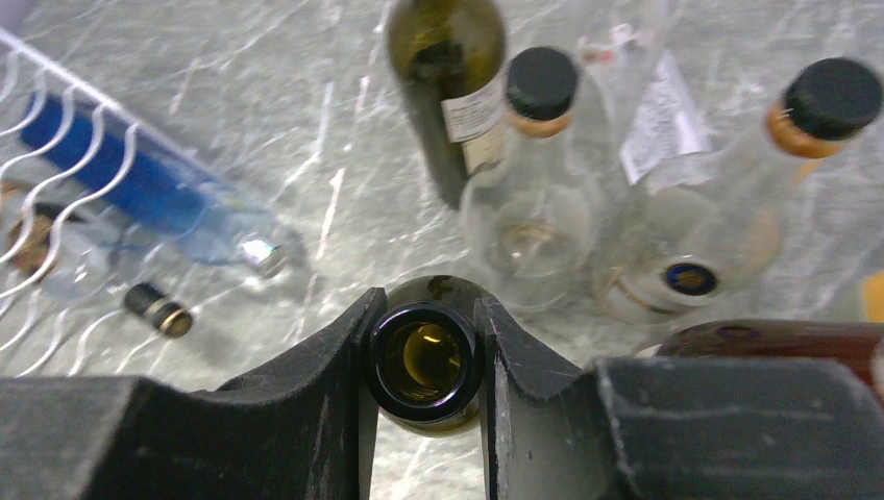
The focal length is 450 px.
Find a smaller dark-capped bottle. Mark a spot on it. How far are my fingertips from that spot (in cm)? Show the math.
Where the fingertips would meet: at (432, 304), depth ≈ 14.9 cm
Smaller dark-capped bottle: at (156, 309), depth ≈ 37.3 cm
Forward = object depth − fingertip depth = 37.3 − 14.9 = 22.4 cm
Right of the fingertips ≈ -23.8 cm
Down from the fingertips ≈ 3.3 cm
Distance = √(forward² + right² + down²) = √(22.4² + (-23.8)² + 3.3²) = 32.8 cm
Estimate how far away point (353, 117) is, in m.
0.48
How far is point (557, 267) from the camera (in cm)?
32.4
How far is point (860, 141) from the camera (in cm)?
40.5
